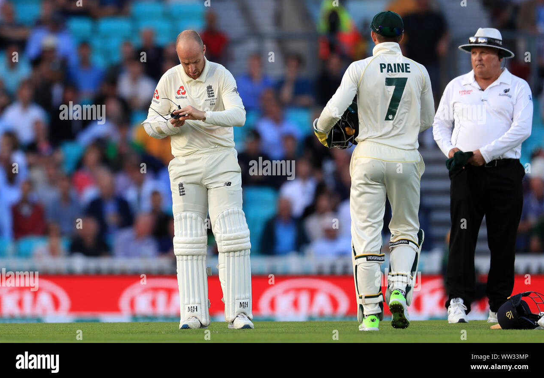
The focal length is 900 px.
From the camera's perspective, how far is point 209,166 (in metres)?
7.20

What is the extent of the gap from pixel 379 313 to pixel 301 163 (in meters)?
6.82

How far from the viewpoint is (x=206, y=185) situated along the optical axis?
7285 mm

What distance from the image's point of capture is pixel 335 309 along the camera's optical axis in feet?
37.5

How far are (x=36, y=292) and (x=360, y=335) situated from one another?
635 centimetres

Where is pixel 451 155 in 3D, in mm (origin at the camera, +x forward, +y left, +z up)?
(7648, -1527, 288)

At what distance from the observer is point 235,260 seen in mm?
7164

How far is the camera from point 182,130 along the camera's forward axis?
7.28 metres

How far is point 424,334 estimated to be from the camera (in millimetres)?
6446

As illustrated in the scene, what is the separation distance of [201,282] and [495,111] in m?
2.87

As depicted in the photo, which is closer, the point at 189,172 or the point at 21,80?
the point at 189,172

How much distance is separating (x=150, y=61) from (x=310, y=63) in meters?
2.68

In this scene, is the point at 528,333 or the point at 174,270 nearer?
the point at 528,333

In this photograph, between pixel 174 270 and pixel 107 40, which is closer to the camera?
pixel 174 270

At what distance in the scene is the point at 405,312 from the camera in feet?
22.6

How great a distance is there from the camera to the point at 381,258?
6.81 meters

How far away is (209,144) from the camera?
23.9 feet

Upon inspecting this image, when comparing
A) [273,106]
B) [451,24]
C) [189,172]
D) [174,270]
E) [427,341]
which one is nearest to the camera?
[427,341]

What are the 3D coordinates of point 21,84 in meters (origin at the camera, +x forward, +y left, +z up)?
(15.08, 4.18, 1.75)

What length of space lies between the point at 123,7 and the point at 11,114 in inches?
133

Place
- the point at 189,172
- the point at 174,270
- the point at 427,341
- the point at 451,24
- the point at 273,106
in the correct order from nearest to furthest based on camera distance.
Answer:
1. the point at 427,341
2. the point at 189,172
3. the point at 174,270
4. the point at 273,106
5. the point at 451,24

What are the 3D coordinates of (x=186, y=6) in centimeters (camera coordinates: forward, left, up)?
(1697, 160, 343)
